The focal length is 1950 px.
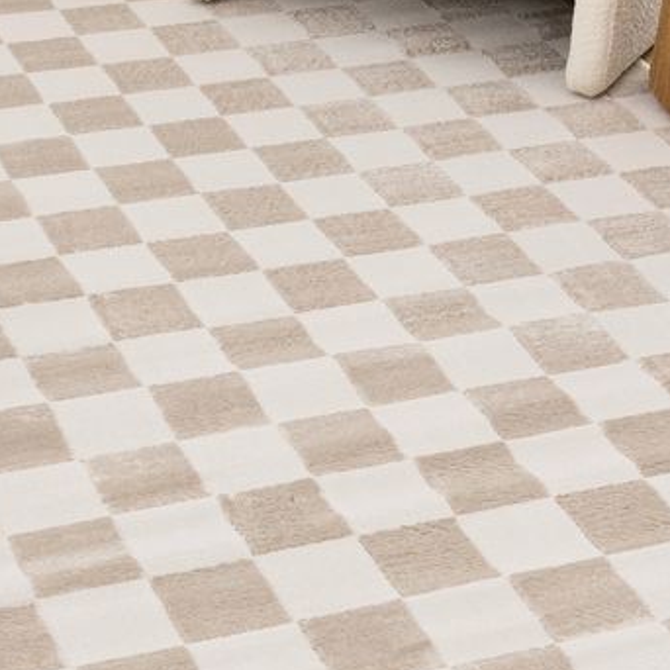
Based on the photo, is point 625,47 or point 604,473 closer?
point 604,473

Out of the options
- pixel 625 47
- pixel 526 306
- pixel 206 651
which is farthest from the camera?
pixel 625 47

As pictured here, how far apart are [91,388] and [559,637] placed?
687 millimetres

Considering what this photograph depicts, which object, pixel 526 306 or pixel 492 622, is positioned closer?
pixel 492 622

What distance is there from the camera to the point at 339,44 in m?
3.37

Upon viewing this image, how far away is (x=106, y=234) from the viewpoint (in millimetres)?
2764

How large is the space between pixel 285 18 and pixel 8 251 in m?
0.95

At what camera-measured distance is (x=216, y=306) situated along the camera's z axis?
2608mm

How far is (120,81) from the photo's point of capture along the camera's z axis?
10.5 feet

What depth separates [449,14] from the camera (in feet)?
11.5

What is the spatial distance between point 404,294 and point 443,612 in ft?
2.16

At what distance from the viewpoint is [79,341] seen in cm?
252

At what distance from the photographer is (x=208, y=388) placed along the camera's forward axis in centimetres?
244

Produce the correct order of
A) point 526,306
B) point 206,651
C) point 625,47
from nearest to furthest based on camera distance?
1. point 206,651
2. point 526,306
3. point 625,47

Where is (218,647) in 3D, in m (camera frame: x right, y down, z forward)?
(-0.12, 0.32, 2.04)

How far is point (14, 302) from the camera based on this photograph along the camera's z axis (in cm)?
259

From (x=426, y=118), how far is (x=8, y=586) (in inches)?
51.4

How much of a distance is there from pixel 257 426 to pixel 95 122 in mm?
869

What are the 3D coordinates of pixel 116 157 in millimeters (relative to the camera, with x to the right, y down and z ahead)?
(-335, -272, 2969)

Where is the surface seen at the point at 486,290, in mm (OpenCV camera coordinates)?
(208, -61, 2683)

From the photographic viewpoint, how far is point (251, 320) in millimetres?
2584

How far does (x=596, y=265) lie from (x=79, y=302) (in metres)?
0.73

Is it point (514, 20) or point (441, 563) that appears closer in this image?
point (441, 563)
